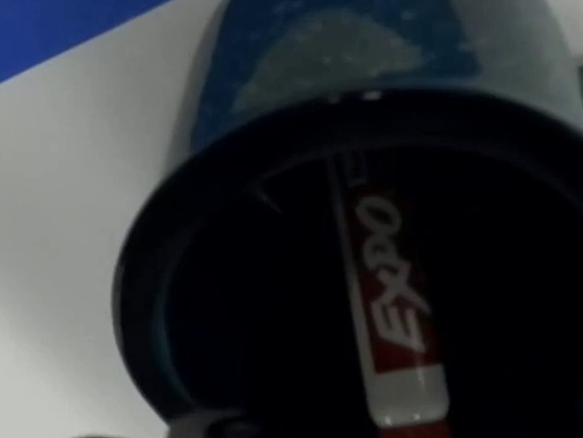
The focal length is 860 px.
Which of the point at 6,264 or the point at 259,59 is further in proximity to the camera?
the point at 6,264

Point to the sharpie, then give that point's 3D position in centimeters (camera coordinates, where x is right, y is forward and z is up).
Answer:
(396,329), at (2.1, 17.0, -2.2)

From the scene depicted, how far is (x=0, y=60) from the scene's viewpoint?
0.734 ft

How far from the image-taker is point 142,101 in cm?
23.0

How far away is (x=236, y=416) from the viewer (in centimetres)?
12.6

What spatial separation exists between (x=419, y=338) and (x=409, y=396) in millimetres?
11

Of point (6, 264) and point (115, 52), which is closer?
point (115, 52)

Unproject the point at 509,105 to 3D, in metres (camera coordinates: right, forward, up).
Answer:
(0.031, 0.126, 0.016)

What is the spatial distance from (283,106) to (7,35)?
12.0 cm

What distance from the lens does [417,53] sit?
5.36 inches

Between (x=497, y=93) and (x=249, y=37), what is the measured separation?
0.184ft

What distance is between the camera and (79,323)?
282 mm

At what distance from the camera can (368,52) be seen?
0.449 ft

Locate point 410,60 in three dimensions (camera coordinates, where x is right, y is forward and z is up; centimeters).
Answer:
(1.8, 13.3, 2.4)

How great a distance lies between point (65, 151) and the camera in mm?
240

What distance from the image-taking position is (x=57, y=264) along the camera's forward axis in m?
0.266
